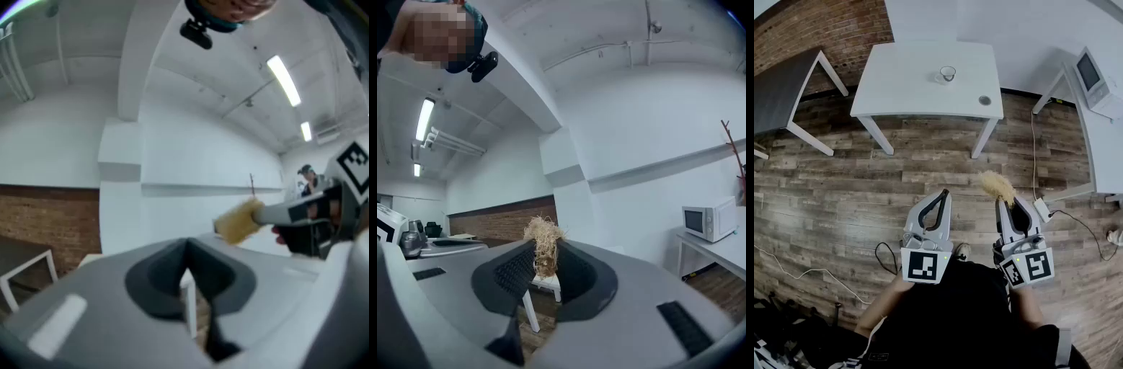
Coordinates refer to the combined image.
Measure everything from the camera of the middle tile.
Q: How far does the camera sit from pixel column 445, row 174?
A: 2.90 m
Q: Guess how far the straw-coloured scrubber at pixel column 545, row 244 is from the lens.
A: 0.10 m
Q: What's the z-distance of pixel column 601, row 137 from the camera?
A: 1.18 m
